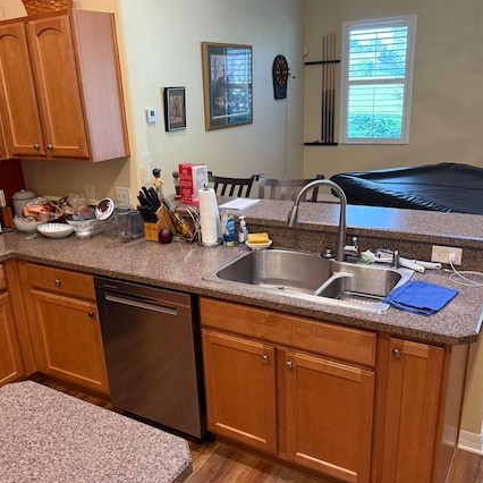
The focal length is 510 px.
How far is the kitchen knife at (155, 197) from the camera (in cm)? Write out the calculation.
Opposite edges: (152, 186), (157, 209)
Physical size parallel to the image plane ≈ 12.7 cm
Size in pixels = √((157 - 152)² + (209 - 186)²) = 24 px
Depth = focal length · physical size / size in pixels = 510 · 12.7 / 24 = 269.9 cm
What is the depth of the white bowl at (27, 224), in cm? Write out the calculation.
Opposite edges: (13, 222), (37, 228)
Physical size parallel to the image plane ≈ 15.0 cm
Size in pixels = √((37 - 13)² + (228 - 222)²) = 25 px
Depth = focal length · physical size / size in pixels = 510 · 15.0 / 25 = 306.0 cm
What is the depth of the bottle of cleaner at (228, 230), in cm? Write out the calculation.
Opposite edges: (229, 213), (229, 247)
Physical size parallel to the image plane ≈ 17.2 cm
Size in pixels = 247 - 213 = 34 px
Depth = focal length · physical size / size in pixels = 510 · 17.2 / 34 = 258.0 cm
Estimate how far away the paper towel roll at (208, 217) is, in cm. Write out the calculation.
Opposite edges: (207, 188), (211, 246)
Physical size parallel to the image plane ≈ 30.6 cm
Size in pixels = √((211 - 207)² + (246 - 188)²) = 58 px
Depth = focal length · physical size / size in pixels = 510 · 30.6 / 58 = 269.1 cm
